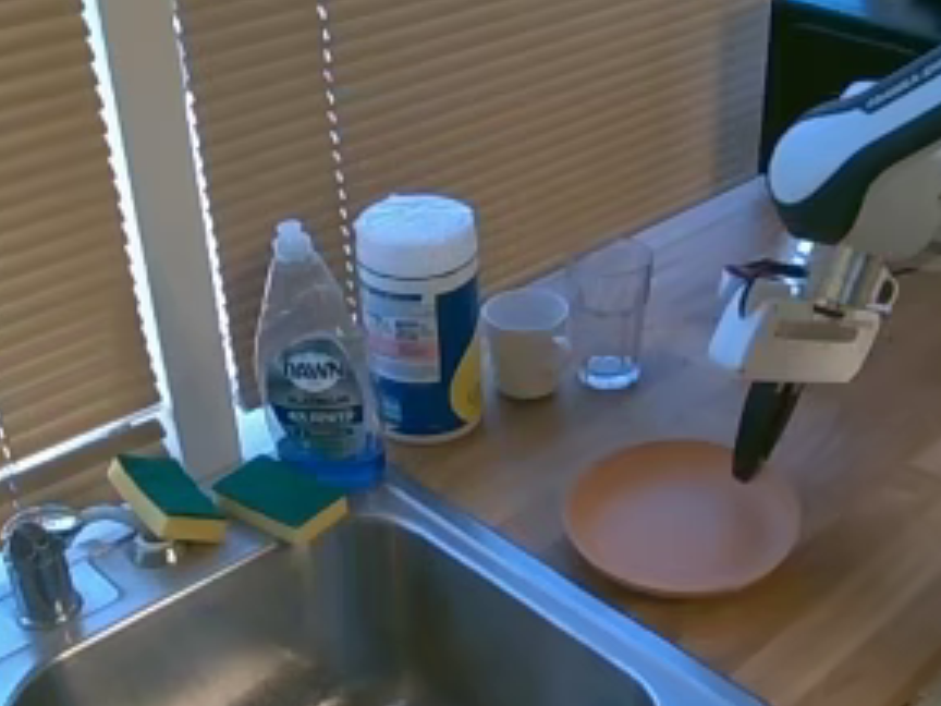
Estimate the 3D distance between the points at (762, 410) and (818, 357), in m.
0.07
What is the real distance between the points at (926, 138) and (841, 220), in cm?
8.9
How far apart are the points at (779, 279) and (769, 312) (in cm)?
3.5
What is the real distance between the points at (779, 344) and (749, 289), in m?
0.06
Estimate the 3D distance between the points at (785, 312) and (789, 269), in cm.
3.4
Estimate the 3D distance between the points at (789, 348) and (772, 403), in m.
0.06
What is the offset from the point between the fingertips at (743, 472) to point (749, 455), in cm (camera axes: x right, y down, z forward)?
0.3, -1.5, -1.6
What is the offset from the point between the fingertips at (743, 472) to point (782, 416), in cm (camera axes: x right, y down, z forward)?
3.1, -4.9, -1.5
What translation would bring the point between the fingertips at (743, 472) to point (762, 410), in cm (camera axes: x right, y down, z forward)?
1.1, -5.5, -3.3
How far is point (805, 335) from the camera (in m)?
1.08
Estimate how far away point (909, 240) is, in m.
0.95
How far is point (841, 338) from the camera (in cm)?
112.3
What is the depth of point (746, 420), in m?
1.12
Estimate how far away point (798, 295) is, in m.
1.05
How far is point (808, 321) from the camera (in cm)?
107.8
